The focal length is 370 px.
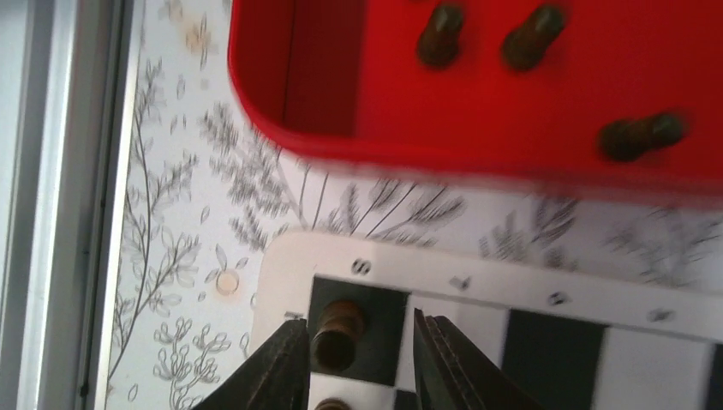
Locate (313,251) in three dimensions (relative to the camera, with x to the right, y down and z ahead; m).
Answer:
(-0.018, 0.018, 0.140)

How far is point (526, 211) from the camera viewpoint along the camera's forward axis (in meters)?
0.138

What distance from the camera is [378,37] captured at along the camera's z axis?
0.138 metres

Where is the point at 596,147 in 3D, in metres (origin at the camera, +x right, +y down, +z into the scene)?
(0.087, -0.021, 0.134)

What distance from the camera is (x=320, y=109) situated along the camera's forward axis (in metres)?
0.139

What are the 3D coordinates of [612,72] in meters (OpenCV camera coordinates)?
(0.092, -0.049, 0.134)

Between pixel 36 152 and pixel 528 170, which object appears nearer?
pixel 528 170

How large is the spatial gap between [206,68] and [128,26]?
0.037m

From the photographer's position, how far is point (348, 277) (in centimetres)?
14.0

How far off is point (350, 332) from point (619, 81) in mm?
132

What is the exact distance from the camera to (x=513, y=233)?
0.138 m

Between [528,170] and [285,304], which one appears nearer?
[528,170]

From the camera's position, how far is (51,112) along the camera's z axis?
0.143 meters

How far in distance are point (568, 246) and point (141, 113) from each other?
0.173m

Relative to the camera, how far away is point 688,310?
0.438ft

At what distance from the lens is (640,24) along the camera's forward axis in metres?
0.134

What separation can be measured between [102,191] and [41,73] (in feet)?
0.164

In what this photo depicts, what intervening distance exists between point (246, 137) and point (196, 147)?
0.020 metres

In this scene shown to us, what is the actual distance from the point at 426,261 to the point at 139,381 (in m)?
0.123

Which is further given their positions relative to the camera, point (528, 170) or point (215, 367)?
point (215, 367)

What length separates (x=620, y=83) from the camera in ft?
0.440
